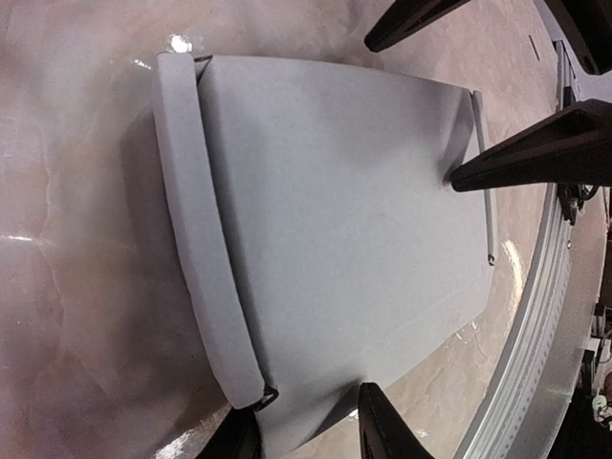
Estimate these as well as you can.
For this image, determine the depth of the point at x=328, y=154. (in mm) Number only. 82
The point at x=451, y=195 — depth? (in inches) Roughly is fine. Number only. 5
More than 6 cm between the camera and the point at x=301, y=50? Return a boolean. True
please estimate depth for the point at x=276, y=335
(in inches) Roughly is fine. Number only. 3
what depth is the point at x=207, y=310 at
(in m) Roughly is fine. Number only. 0.07
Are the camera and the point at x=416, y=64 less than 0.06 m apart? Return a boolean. False
